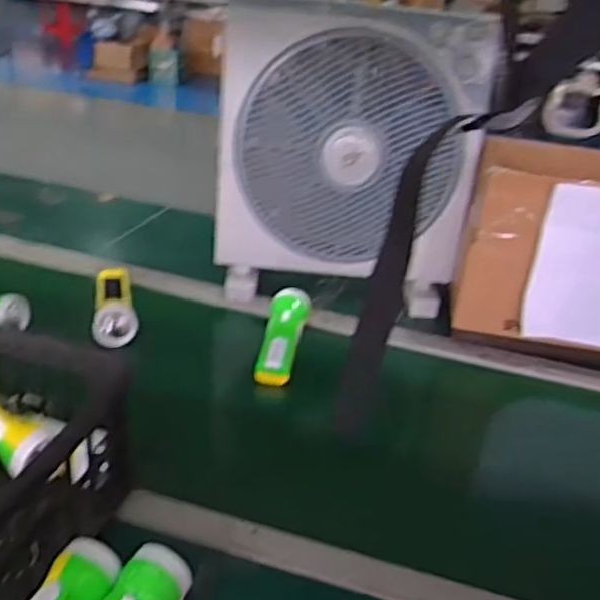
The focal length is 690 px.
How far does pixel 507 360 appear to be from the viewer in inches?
39.10

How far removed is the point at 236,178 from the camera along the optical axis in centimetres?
102.7

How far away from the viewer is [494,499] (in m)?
1.021

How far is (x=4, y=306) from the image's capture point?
3.011 feet

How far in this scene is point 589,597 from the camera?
0.899 m

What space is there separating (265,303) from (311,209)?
0.161 m

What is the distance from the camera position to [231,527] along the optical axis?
647mm

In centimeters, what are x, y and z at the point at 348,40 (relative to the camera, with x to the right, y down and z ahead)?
(6.5, -35.1, 95.4)

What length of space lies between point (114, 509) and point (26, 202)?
958 mm

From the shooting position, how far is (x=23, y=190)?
145.4 centimetres

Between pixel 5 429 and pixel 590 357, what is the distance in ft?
2.599

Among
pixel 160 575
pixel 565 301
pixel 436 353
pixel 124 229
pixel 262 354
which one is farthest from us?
pixel 124 229

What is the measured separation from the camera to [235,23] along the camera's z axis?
945 mm

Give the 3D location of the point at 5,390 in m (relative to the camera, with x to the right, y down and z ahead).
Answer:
(-0.300, 0.092, 0.697)

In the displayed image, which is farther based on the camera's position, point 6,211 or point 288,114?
point 6,211

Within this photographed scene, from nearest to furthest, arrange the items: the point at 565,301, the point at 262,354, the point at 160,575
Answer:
the point at 160,575 < the point at 262,354 < the point at 565,301

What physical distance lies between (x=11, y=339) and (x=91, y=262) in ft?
1.560

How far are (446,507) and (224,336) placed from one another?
453mm

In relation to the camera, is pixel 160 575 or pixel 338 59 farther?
pixel 338 59

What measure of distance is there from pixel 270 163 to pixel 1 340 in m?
0.492

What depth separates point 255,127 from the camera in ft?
3.275

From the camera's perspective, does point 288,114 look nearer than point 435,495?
Yes

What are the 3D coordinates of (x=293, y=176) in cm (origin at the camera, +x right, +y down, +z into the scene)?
(-0.9, -18.1, 102.8)
